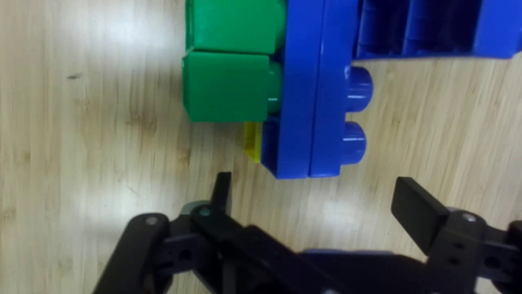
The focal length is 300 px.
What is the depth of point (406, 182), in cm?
14.7
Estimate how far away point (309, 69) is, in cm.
14.3
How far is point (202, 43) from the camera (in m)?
0.125
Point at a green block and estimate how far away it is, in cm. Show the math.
Position in the image: (231, 81)
Opposite edges: (230, 121), (232, 54)
Apparent span = sqrt((232 - 230)**2 + (121 - 54)**2) = 67 px
Real span ~ 2.9 cm
Distance = focal length * real span / apparent span = 300 * 2.9 / 67 = 13.0 cm
